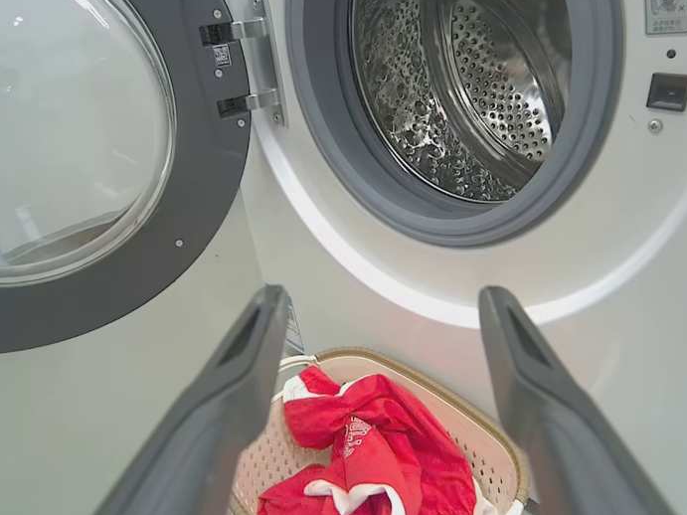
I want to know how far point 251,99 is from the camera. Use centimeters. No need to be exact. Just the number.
49
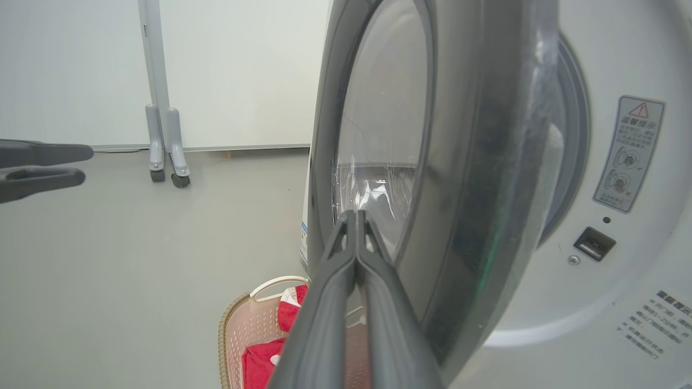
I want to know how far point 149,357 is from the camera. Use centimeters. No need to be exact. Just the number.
45
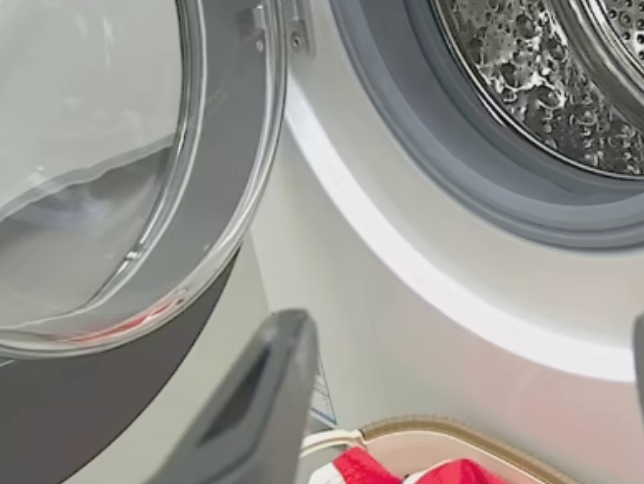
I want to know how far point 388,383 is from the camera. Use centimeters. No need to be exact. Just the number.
61
